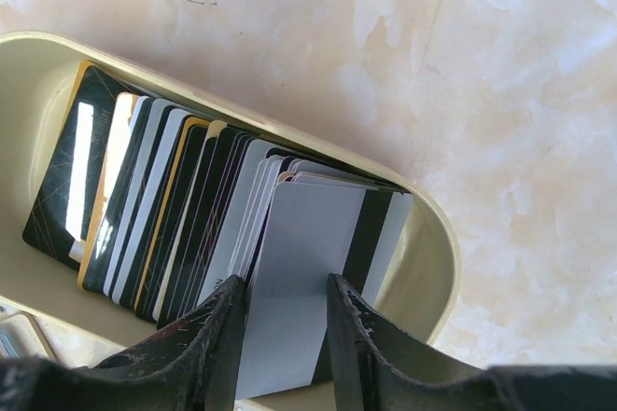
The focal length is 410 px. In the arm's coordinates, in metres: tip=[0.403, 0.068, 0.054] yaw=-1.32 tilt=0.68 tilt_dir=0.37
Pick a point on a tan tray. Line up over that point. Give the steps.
Tan tray: at (15, 78)
Where the gripper would land: (286, 282)
Error right in the image: about -0.106 m
Error up in the image: about 0.074 m
Image right, in the arm's axes = (cos(yaw), sin(yaw)) = (cos(-1.32), sin(-1.32)) = (0.248, -0.969)
Image up, in the arm's axes = (-sin(yaw), cos(yaw)) = (0.969, 0.248)
Move = error right * image right + error up * image up = -0.106 * (0.248, -0.969) + 0.074 * (0.969, 0.248) = (0.045, 0.121) m
New position = tip + move = (0.403, 0.068) + (0.045, 0.121) = (0.448, 0.189) m
Distance to move = sqrt(0.045^2 + 0.121^2) = 0.129 m
Lined up before the move (within 0.02 m)? 0.129 >= 0.02, so no
